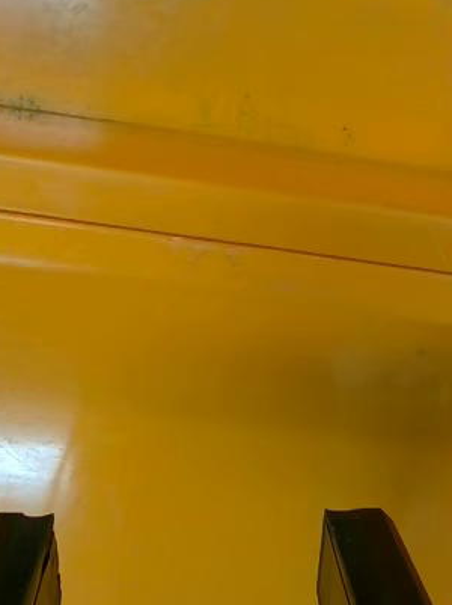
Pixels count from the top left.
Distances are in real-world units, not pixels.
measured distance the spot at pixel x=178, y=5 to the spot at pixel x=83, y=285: 10.9 centimeters
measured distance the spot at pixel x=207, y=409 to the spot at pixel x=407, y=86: 15.0 centimeters
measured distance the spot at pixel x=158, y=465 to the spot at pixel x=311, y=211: 15.3 centimeters
